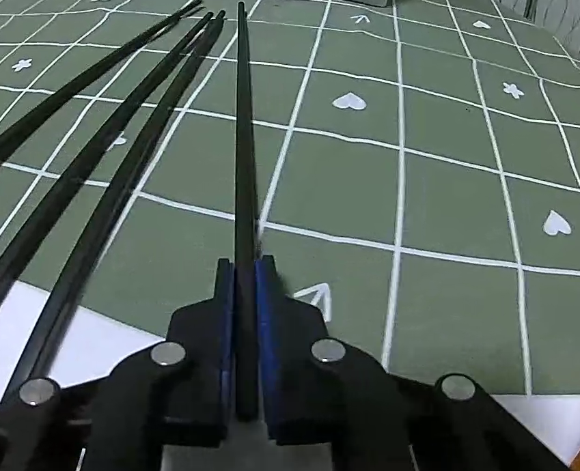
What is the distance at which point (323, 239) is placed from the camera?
144 mm

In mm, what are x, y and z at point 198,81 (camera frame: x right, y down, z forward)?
(-44, -75, 192)

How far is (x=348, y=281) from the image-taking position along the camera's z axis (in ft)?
0.444

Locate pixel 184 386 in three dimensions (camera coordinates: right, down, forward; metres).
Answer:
(-0.019, 0.030, 0.076)

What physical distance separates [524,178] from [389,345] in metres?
0.104

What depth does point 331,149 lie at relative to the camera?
16.9 cm

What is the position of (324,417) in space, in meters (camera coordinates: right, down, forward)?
(0.007, 0.034, 0.073)

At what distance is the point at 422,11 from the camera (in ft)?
0.898

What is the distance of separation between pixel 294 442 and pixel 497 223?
0.119 meters

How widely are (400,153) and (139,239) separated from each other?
110 millimetres

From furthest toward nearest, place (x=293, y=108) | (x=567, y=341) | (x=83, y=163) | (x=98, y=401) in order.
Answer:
(x=293, y=108), (x=83, y=163), (x=567, y=341), (x=98, y=401)

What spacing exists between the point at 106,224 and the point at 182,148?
4.6cm

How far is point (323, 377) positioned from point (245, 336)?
3.7cm

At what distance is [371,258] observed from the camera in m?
0.141

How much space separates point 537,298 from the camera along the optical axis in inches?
5.16

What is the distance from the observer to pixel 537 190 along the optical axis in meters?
0.163

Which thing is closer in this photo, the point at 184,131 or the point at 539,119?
the point at 184,131

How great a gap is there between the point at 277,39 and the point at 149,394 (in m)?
0.208

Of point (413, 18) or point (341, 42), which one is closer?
point (341, 42)

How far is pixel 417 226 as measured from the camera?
149 millimetres

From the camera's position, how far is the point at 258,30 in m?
0.228

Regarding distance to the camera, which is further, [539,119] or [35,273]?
[539,119]

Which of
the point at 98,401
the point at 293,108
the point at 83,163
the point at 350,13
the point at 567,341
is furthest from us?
the point at 350,13
